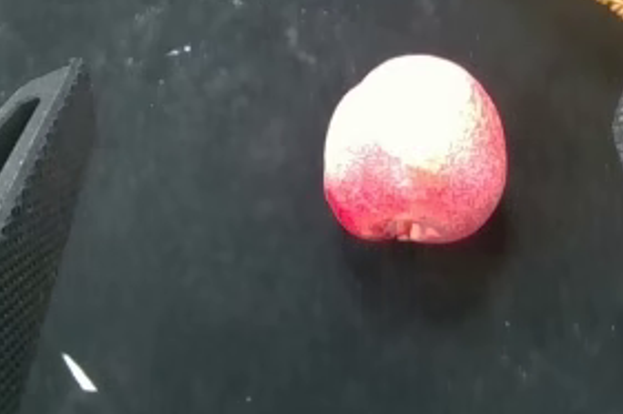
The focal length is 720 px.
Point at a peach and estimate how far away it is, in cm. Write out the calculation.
Location: (417, 151)
Endpoints: (416, 54), (416, 242)
Apparent size = 242 − 54 = 188 px
Real size ≈ 6.9 cm
Depth = focal length × real size / apparent size = 720 × 6.9 / 188 = 26.4 cm
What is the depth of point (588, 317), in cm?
27.6
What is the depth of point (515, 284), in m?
0.285
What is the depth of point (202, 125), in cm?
33.2
